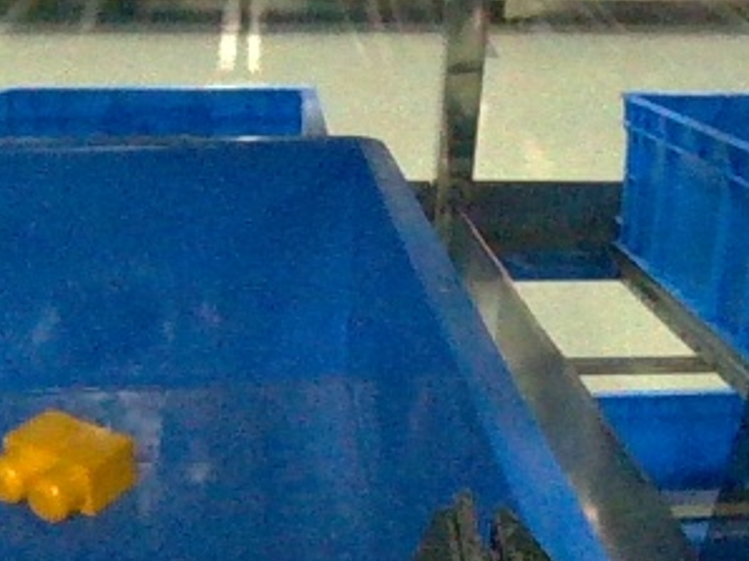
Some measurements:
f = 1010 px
the orange-yellow block grip opening (centimeters)	7.0
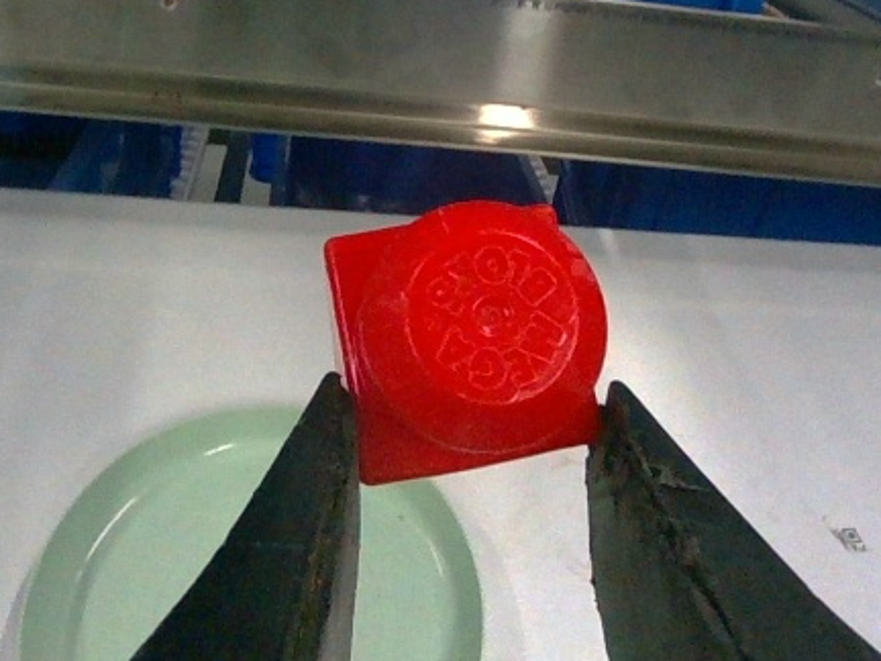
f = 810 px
the glossy red single-stud plastic brick grip opening (centimeters)	3.1
